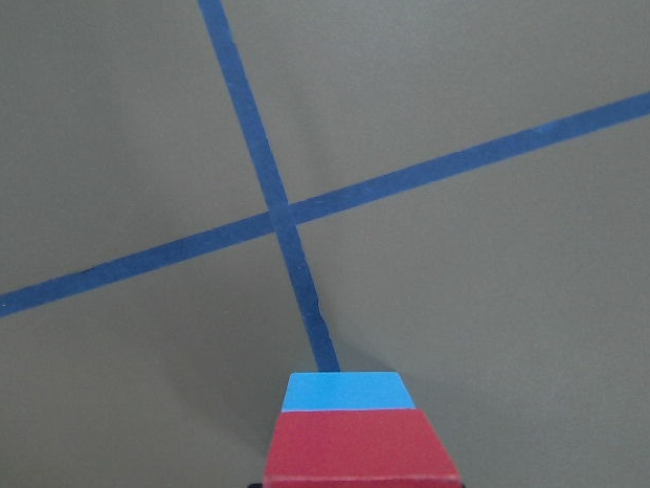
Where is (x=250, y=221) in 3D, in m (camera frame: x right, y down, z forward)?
(-0.034, -0.010, 0.224)

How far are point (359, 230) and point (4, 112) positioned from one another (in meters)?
0.174

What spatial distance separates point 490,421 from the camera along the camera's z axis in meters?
0.225

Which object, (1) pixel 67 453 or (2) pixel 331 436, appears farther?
(1) pixel 67 453

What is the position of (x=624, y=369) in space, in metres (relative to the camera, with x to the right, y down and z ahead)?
(0.138, 0.058, 0.225)

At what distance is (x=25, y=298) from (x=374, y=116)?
0.600ft

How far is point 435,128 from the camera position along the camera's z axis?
222 mm

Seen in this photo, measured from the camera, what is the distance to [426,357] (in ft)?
0.738

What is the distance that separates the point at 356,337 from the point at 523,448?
0.093 meters

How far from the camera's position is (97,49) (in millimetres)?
222

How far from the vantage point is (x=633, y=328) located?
8.82 inches

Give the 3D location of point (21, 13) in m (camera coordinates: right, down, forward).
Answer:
(-0.140, -0.107, 0.222)

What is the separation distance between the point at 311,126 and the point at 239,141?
1.34 inches

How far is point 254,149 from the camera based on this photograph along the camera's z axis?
0.223 metres

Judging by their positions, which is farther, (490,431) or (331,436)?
(490,431)

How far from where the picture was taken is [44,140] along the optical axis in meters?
0.224

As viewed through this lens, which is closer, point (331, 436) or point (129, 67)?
point (331, 436)

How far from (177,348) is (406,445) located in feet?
0.414

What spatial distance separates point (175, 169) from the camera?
22.4 cm

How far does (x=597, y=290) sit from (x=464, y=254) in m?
0.063

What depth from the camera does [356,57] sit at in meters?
0.222
